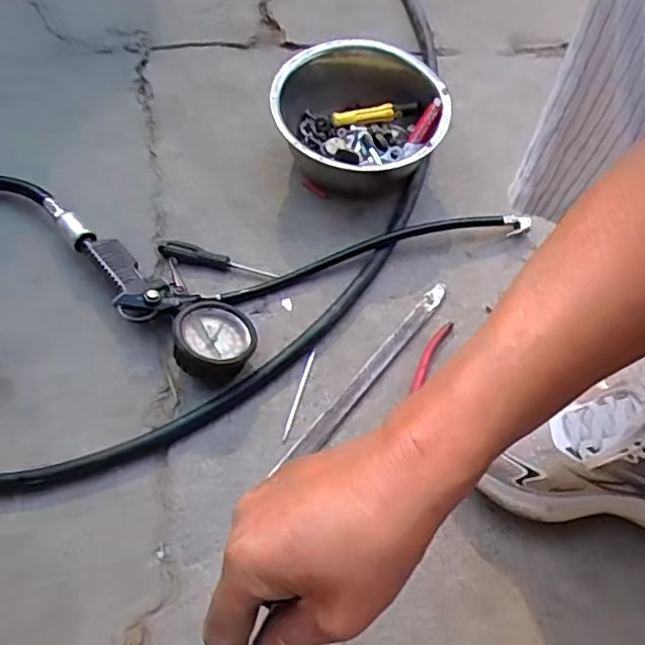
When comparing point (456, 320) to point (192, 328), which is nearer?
point (192, 328)

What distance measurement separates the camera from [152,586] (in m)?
0.482

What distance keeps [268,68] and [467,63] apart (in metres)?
0.256

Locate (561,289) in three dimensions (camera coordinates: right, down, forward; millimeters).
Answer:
(103, -14, 265)

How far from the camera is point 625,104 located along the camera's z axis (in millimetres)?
380

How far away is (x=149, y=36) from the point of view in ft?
2.463

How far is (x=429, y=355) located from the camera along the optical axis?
584 millimetres

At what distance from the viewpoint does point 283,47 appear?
0.774 metres

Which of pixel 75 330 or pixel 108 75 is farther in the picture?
pixel 108 75

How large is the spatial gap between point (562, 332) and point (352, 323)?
13.71 inches

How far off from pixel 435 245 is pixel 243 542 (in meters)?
0.450

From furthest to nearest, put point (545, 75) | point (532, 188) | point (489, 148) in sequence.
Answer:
point (545, 75)
point (489, 148)
point (532, 188)

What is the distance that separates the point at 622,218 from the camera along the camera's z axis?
10.39 inches

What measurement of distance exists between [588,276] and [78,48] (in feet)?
2.282

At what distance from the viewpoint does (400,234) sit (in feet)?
2.056

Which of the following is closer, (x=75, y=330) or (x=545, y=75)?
(x=75, y=330)

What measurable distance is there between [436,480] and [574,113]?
0.287m

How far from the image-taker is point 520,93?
0.774m

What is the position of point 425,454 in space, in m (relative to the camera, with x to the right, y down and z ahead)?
(0.041, 0.053, 0.246)

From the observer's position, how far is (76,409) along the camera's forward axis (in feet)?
1.802

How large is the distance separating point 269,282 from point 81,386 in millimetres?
201

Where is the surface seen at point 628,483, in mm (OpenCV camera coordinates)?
(233, 123, 466)

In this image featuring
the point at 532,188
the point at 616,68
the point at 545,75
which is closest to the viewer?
the point at 616,68
